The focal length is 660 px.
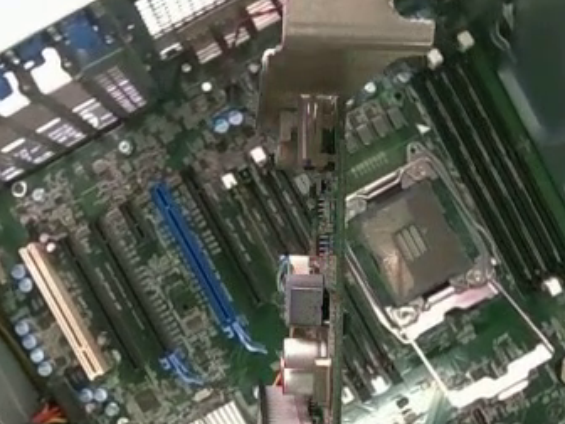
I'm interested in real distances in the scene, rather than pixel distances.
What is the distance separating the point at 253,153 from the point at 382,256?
0.097 meters

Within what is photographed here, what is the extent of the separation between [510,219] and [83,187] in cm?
25.2

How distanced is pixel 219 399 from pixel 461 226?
17.6 centimetres

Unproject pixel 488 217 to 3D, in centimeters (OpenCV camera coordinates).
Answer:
(12.1, 0.4, 39.3)

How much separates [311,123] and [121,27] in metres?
0.196

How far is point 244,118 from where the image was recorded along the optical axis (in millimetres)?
393

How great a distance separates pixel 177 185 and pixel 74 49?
0.123 metres

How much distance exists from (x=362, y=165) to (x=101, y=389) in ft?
0.661

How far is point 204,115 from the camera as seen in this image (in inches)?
15.55

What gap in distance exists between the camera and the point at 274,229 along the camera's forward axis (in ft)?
1.276

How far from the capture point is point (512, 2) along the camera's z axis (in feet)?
1.154

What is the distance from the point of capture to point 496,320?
0.393 metres

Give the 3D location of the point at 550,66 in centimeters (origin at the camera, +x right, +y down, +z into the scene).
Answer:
(13.5, -7.3, 34.4)

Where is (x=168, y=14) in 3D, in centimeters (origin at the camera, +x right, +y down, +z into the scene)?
(-5.6, -9.7, 33.6)

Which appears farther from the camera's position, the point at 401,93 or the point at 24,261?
the point at 401,93

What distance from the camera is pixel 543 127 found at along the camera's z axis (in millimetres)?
385

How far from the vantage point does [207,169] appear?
15.46 inches

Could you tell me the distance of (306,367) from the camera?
5.76 inches

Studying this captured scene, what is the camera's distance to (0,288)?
0.386m
